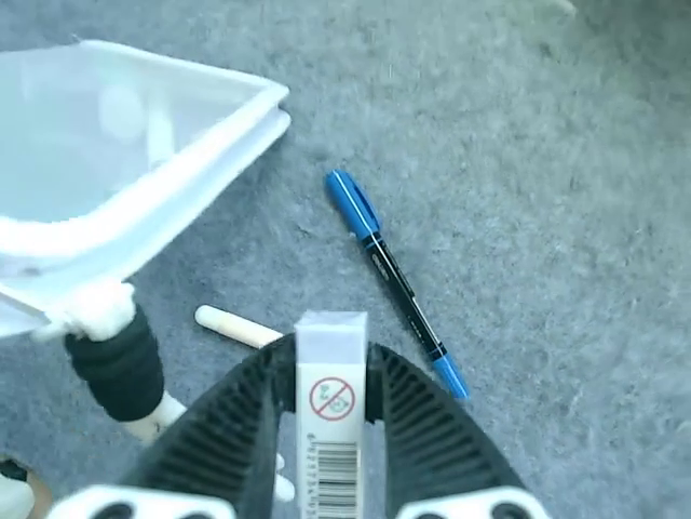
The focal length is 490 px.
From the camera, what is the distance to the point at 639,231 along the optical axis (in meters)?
0.264

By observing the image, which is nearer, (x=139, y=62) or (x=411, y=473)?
(x=411, y=473)

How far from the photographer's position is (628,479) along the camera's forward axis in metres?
0.256

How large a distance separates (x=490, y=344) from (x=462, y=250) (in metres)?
0.053

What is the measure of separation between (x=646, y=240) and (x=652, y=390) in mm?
80

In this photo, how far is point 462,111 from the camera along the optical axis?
0.272 m

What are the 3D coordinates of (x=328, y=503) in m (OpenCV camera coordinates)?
(-0.007, 0.060, 0.121)

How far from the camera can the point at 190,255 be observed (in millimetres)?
274

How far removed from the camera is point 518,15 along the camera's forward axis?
27.3cm

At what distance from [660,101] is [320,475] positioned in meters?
0.269

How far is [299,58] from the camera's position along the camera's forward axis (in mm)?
278

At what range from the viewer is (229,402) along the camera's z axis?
0.328 ft

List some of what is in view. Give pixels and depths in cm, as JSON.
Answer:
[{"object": "grey mat", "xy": [540, 162], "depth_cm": 26.9}, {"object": "white box-shaped stick", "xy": [332, 406], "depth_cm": 11.6}]

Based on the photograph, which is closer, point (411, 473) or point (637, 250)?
point (411, 473)

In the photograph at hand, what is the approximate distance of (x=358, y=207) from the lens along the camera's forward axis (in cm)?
26.2

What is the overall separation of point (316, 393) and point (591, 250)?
20.5cm

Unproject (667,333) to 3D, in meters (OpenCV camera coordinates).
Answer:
(0.165, 0.039, 0.260)
